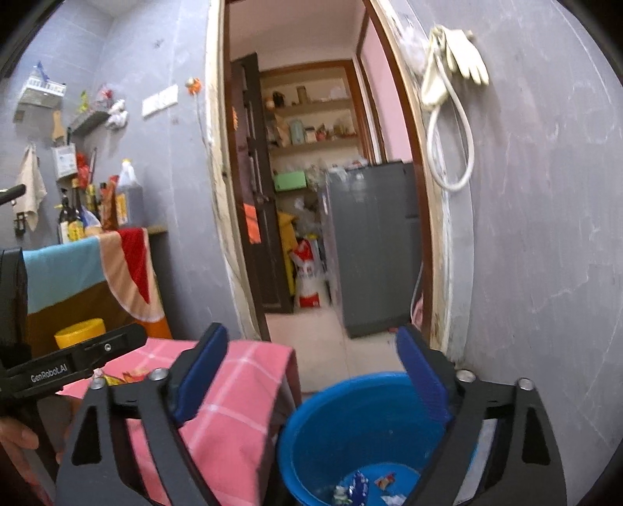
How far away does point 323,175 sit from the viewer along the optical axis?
109.8 centimetres

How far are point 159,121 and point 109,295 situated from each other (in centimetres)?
64.3

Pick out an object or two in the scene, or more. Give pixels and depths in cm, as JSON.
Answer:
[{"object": "blue bucket", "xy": [312, 428], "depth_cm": 30.9}]

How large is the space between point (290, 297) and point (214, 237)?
1.02 metres

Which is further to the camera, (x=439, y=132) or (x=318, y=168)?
(x=318, y=168)

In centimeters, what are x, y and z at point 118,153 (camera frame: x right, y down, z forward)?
(-79.1, -44.1, 68.1)

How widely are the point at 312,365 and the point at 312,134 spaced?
176.2cm

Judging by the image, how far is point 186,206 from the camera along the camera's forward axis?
2.383 feet

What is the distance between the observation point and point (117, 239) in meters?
0.49

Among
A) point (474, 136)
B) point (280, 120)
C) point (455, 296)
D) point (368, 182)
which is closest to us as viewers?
point (474, 136)

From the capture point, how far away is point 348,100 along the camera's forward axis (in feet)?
5.69

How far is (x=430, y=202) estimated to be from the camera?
0.73m

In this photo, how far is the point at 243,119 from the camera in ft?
4.65

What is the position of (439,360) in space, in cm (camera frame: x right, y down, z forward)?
(5.4, 4.2, 8.2)

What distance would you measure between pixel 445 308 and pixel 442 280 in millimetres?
109

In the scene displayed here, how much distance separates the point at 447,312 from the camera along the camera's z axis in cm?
76.3

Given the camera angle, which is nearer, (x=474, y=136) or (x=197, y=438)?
(x=197, y=438)

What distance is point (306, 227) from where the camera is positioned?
1.74 m
